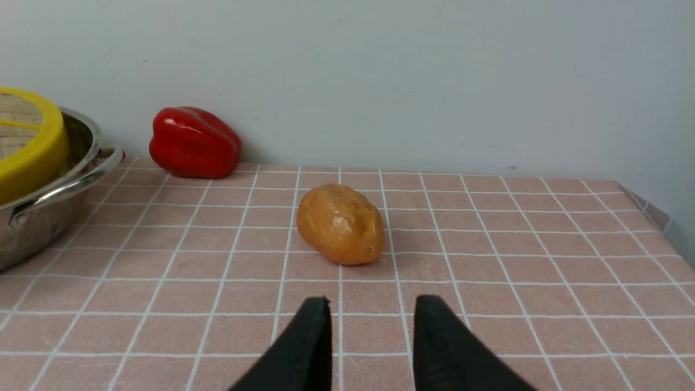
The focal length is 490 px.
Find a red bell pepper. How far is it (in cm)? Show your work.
Position in the image: (194, 143)
Endpoints: (190, 177), (201, 109)
Apparent size = sqrt((201 - 190)**2 + (177 - 109)**2) = 69 px
Real size ~ 7.7 cm
Distance from the camera = focal length * real size / apparent size = 490 * 7.7 / 69 = 54.7 cm
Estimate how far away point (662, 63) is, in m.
0.54
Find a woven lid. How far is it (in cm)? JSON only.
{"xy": [20, 113], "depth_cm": 44.0}
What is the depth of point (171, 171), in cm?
54.9
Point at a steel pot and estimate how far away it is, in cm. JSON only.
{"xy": [39, 215], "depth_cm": 38.6}
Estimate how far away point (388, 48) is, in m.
0.54
